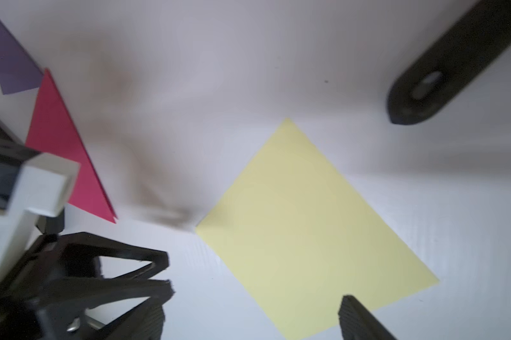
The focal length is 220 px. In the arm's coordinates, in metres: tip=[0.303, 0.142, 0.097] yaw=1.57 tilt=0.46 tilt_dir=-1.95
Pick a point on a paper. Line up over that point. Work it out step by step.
Paper: at (294, 230)
Where the gripper would land: (296, 225)
Error right in the picture ≈ -0.001 m
Error up in the picture ≈ -0.005 m
Picture right, in the arm's axes = (cos(yaw), sin(yaw)) = (cos(1.57), sin(1.57)) = (0.001, 1.000)
Picture up, in the arm's axes = (-sin(yaw), cos(yaw)) = (-1.000, 0.001)
Move = error right · picture right + error up · picture up = -0.001 · (0.001, 1.000) + (-0.005) · (-1.000, 0.001) = (0.005, -0.001) m
Goal = tip + move = (0.303, 0.142) + (0.005, -0.001) = (0.308, 0.141) m
Distance to move = √(0.005² + (-0.001)²) = 0.005 m
Already lined up (within 0.02 m)? 0.005 < 0.02, so yes
